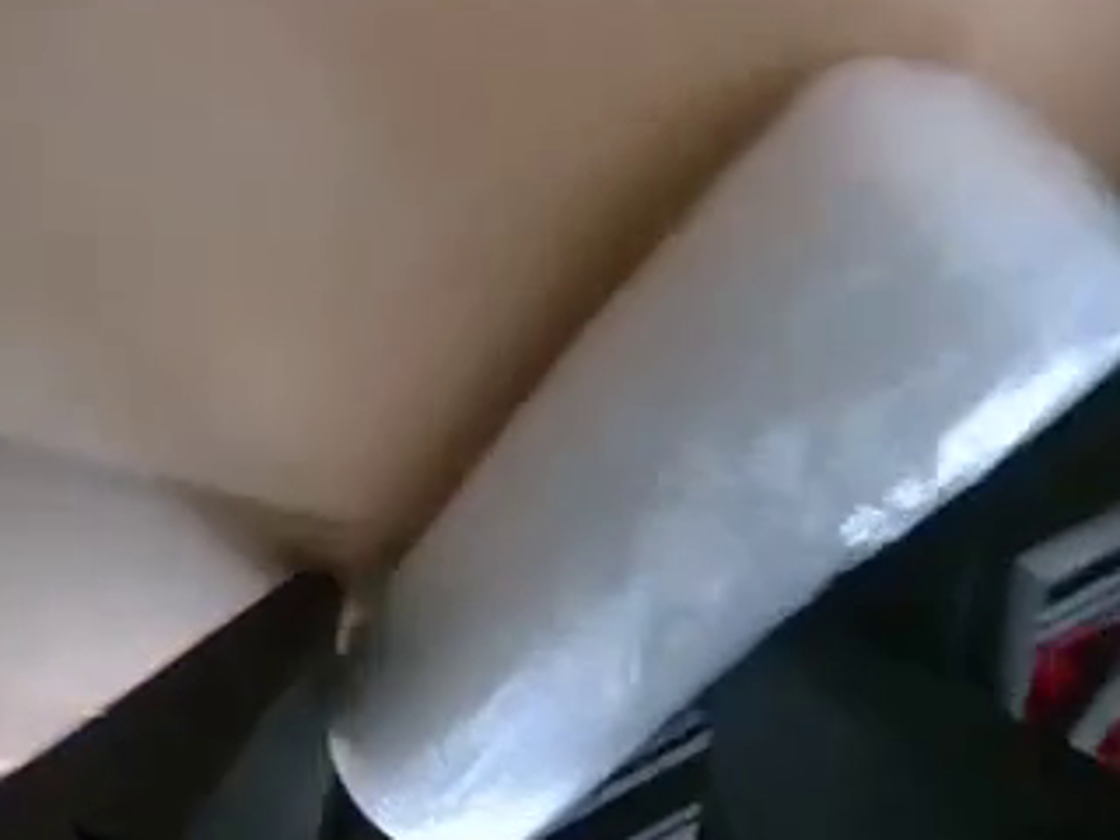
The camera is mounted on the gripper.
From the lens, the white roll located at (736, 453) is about 0.072 metres away.
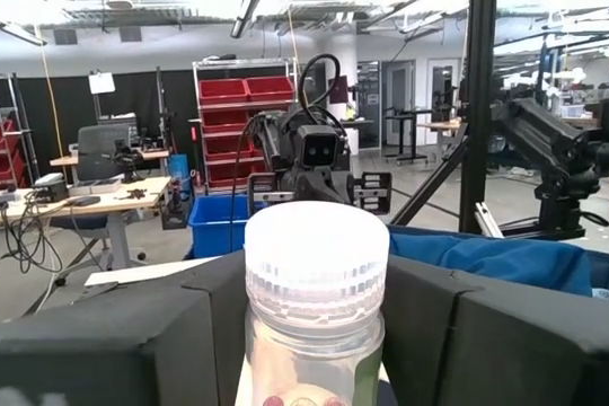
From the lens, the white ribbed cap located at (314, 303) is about 0.079 metres away.
